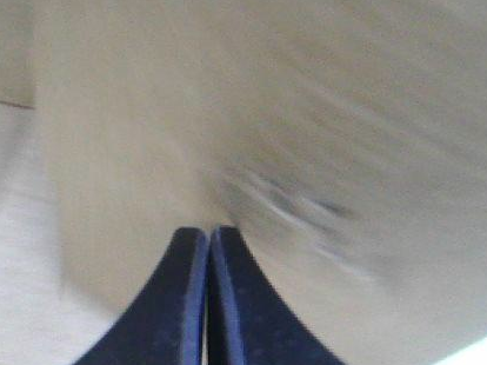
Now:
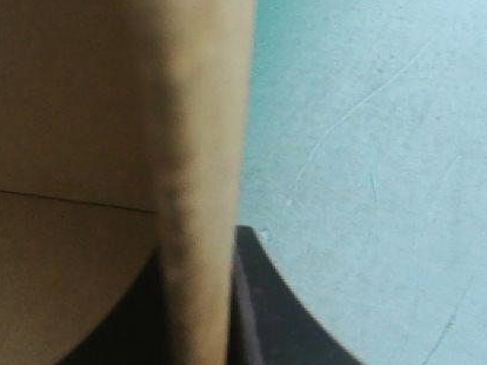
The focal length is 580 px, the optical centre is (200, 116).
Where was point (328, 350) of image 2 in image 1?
on the gripper
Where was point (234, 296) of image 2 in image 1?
on the gripper
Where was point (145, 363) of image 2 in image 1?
on the gripper
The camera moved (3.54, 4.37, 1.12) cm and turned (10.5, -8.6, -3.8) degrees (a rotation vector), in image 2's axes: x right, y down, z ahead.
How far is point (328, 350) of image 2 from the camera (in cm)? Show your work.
Same point in image 1: it moves with the camera, so can't triangulate
Estimated depth ≈ 7.7 cm
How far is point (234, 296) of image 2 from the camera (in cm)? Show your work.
Same point in image 1: it moves with the camera, so can't triangulate
Estimated depth ≈ 9.1 cm
